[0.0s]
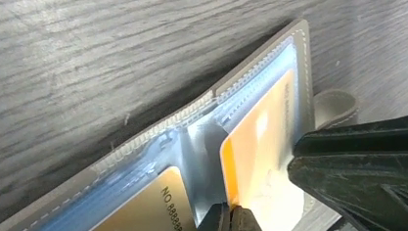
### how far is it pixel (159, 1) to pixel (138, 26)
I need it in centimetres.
1.0 centimetres

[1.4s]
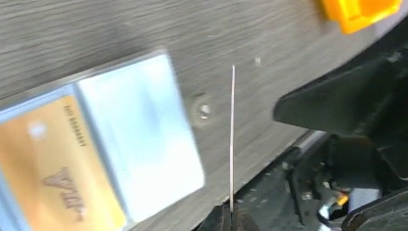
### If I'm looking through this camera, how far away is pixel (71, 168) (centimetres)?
23.9 centimetres

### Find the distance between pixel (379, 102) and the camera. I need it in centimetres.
22.5 centimetres

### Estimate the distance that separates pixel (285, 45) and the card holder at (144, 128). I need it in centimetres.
23.4 centimetres

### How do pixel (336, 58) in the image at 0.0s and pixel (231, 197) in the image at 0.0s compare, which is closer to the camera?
pixel (231, 197) in the image at 0.0s

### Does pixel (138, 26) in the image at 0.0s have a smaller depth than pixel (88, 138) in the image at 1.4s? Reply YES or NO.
YES

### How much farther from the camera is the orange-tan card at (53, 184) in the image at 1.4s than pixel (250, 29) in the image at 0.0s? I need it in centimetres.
7.8 centimetres

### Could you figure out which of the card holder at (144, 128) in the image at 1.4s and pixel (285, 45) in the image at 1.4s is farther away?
pixel (285, 45) in the image at 1.4s

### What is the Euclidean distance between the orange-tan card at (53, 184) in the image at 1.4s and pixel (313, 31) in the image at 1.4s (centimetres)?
37.0 centimetres

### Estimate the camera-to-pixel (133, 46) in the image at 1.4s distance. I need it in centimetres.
29.5 centimetres

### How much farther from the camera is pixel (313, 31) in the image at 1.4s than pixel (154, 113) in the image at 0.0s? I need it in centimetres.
37.1 centimetres

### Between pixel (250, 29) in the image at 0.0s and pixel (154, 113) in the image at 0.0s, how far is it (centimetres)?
4.7 centimetres

